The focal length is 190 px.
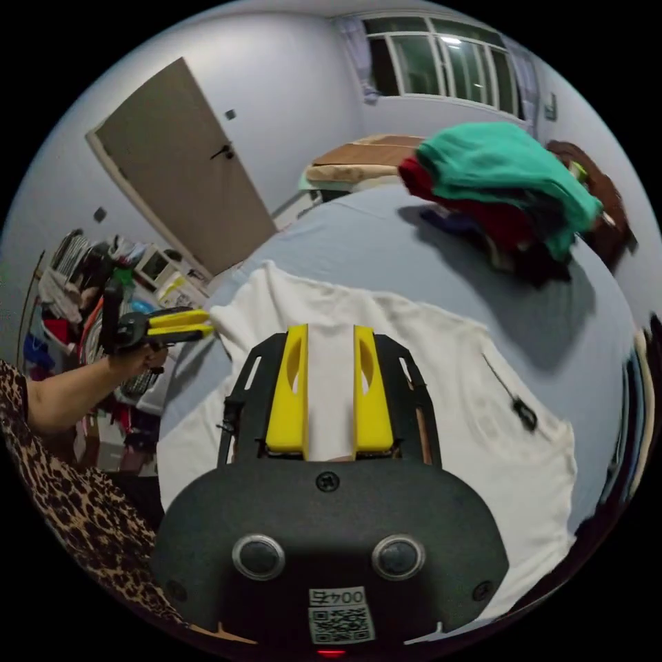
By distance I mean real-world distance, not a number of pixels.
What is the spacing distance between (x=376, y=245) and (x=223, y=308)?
32.5cm

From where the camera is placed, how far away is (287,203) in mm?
2114

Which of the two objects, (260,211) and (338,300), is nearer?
(338,300)

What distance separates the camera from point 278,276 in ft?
1.187

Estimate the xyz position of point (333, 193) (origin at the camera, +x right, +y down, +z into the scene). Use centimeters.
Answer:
(1.2, -131.5, 148.7)

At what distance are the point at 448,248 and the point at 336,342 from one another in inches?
10.99

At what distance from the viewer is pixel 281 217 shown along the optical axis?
2.041 meters

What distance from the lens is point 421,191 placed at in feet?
1.028

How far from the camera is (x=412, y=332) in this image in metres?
0.248

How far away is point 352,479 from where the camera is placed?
0.045 m

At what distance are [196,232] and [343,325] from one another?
200.3cm

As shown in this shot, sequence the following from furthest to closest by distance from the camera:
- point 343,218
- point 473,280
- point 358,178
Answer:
point 358,178 > point 343,218 > point 473,280

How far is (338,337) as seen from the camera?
26.3 centimetres

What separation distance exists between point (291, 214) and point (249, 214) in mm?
691

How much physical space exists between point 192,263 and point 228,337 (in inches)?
74.80

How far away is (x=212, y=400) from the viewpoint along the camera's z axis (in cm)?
27.6

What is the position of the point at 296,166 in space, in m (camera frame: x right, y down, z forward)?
(-0.427, -2.059, 1.774)

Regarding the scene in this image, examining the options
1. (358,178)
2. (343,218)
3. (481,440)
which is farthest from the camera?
(358,178)

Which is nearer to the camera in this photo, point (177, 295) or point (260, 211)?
point (177, 295)

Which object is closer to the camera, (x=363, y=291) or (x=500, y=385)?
(x=500, y=385)

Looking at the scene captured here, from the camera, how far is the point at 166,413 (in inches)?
11.56

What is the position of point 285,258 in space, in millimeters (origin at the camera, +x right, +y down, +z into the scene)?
(-100, -164, 382)

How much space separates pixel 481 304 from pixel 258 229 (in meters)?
1.968
